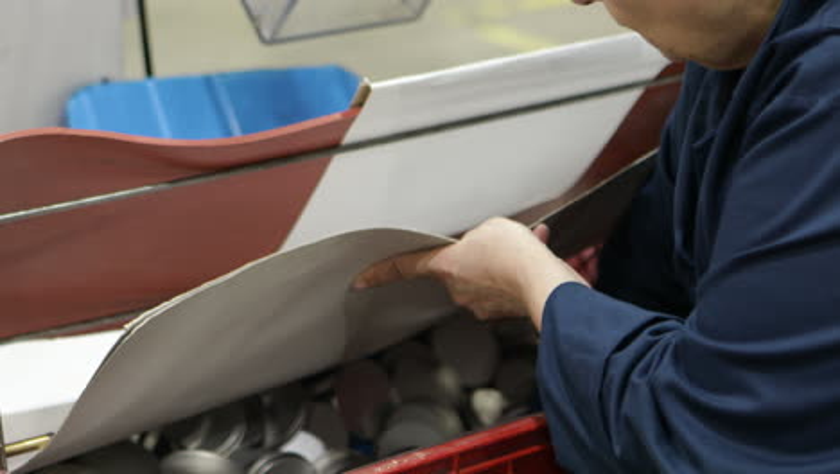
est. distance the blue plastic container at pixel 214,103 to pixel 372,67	0.34 metres
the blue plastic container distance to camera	1.74 metres
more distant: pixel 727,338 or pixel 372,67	pixel 372,67
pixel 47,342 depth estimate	1.45 metres
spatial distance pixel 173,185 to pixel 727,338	0.58 metres
